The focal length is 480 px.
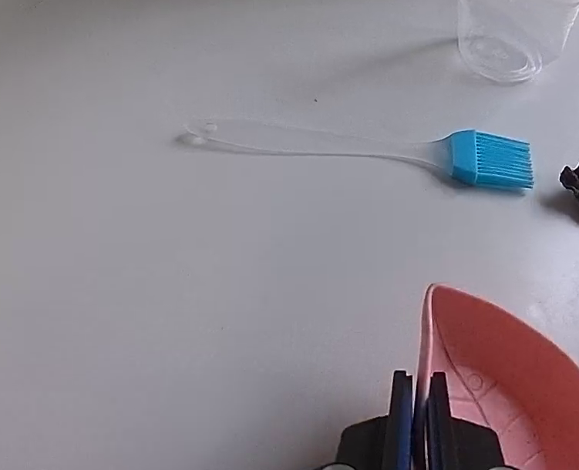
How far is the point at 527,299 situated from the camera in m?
0.165

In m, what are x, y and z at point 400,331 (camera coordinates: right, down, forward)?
(0.039, 0.035, 0.163)

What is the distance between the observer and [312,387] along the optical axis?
15.5cm

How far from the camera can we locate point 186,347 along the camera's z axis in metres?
0.167

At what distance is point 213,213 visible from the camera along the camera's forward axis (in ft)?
0.644

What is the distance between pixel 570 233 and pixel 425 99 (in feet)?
0.323

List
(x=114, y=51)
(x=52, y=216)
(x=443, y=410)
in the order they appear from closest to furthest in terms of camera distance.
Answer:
(x=443, y=410), (x=52, y=216), (x=114, y=51)

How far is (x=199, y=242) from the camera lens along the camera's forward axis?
0.622 feet

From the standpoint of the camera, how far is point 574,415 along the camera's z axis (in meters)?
0.110

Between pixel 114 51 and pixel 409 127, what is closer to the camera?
pixel 409 127

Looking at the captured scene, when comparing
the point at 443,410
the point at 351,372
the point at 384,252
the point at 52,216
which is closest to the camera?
the point at 443,410

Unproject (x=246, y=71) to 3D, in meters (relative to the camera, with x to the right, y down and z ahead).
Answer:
(-0.026, -0.087, 0.244)

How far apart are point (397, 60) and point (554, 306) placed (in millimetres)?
156

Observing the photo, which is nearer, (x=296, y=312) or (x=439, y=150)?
(x=296, y=312)

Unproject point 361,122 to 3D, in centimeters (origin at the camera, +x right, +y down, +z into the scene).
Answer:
(3.3, -5.3, 21.8)

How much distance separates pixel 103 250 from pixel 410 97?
16.2 centimetres

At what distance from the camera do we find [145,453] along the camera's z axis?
0.148 meters

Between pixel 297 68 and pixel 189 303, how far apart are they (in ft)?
0.451

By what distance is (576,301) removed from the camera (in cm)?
16.2

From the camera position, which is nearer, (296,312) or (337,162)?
(296,312)

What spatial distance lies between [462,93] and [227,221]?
137 millimetres

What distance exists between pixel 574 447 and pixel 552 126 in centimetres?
16.9

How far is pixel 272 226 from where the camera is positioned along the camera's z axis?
0.191 meters
